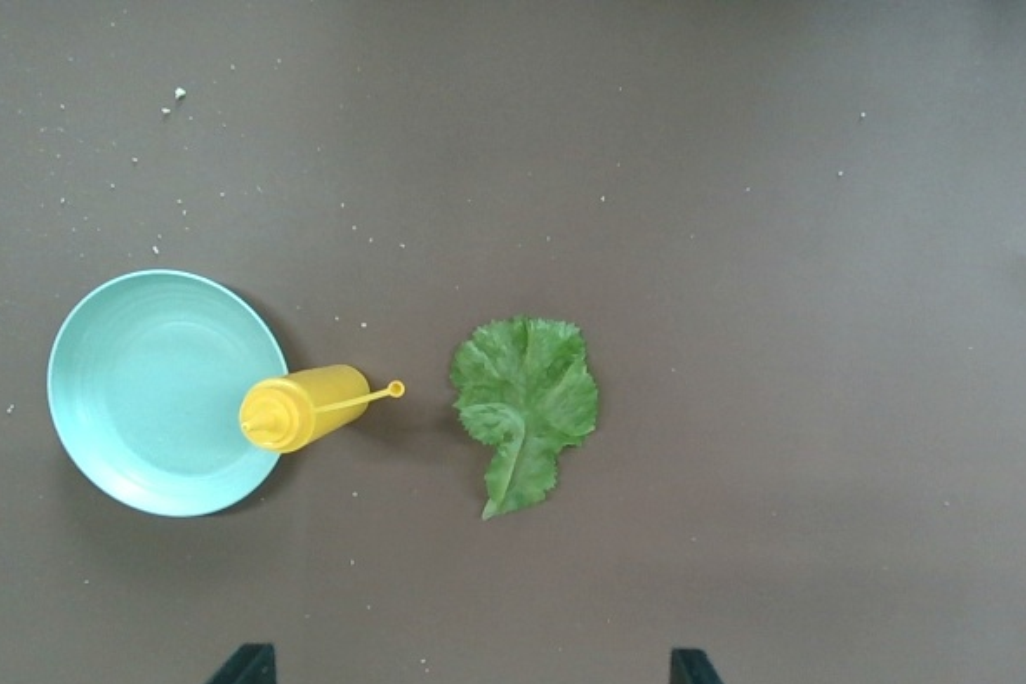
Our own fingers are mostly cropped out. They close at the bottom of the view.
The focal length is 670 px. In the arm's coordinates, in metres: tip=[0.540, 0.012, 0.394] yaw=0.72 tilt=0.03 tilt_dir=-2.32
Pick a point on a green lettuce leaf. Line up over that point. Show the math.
Green lettuce leaf: pixel (521, 377)
Spot straight below the gripper: (521, 437)
Offset right in the picture ≈ 0.001 m
Offset up in the picture ≈ 0.048 m
Picture right, in the arm's axes = (cos(yaw), sin(yaw)) = (cos(0.72), sin(0.72)) = (0.752, 0.659)
Picture up, in the arm's axes = (-sin(yaw), cos(yaw)) = (-0.659, 0.752)
Move = offset right × picture right + offset up × picture up = 0.001 × (0.752, 0.659) + 0.048 × (-0.659, 0.752) = (-0.031, 0.037) m
Goal = tip + move = (0.540, 0.012) + (-0.031, 0.037) = (0.509, 0.049) m
Distance to move = √((-0.031)² + 0.037²) = 0.048 m
Lined up to begin with (within 0.02 m)? 0.048 ≥ 0.02, so no
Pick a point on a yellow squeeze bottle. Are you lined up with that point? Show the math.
Yellow squeeze bottle: pixel (294, 408)
Spot straight below the gripper: (521, 437)
Offset right in the picture ≈ -0.132 m
Offset up in the picture ≈ 0.039 m
Picture right, in the arm's axes = (cos(yaw), sin(yaw)) = (cos(0.72), sin(0.72)) = (0.752, 0.659)
Picture up, in the arm's axes = (-sin(yaw), cos(yaw)) = (-0.659, 0.752)
Move = offset right × picture right + offset up × picture up = -0.132 × (0.752, 0.659) + 0.039 × (-0.659, 0.752) = (-0.125, -0.058) m
Goal = tip + move = (0.540, 0.012) + (-0.125, -0.058) = (0.415, -0.046) m
Distance to move = √((-0.125)² + (-0.058)²) = 0.138 m
Lined up (within 0.02 m)? 0.138 ≥ 0.02, so no
